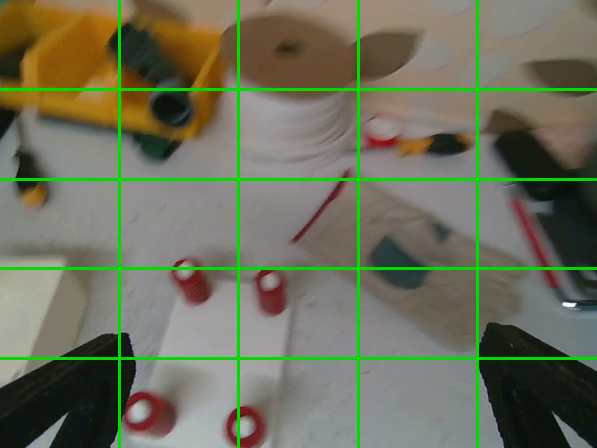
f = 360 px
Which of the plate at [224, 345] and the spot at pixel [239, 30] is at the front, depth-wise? The plate at [224, 345].
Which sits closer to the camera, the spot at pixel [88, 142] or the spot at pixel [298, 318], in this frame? The spot at pixel [298, 318].
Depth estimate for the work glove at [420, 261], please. 41.0 cm.
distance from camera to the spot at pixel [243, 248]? 43.1 cm.
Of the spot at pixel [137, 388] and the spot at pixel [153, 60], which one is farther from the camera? The spot at pixel [153, 60].
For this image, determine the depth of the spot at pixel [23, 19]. 57.7 cm.
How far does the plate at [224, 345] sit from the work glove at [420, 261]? 23.1 cm.
